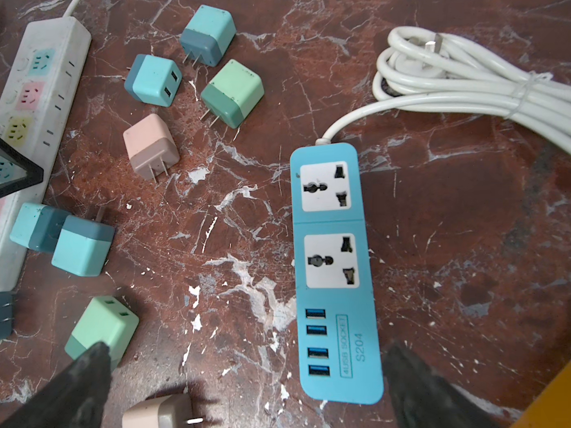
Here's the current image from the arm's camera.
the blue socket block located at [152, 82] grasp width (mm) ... 50
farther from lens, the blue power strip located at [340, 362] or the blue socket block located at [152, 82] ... blue socket block
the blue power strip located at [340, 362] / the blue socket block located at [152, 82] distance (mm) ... 276
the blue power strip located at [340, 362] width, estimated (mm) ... 49
